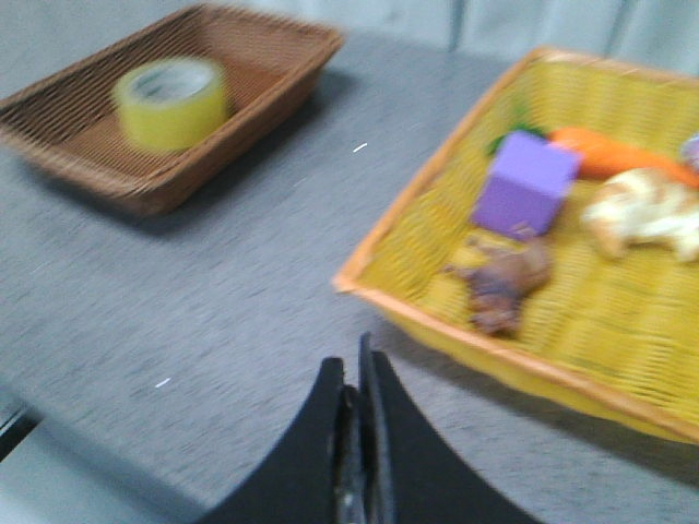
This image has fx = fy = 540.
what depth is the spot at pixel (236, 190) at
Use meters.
About 0.543 meters.
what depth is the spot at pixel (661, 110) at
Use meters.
About 0.525 meters.
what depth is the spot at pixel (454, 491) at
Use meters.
About 0.066 meters.
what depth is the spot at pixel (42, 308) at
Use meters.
About 0.439 meters.
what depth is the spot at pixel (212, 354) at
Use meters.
About 0.401 meters.
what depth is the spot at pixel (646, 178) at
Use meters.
About 0.442 meters.
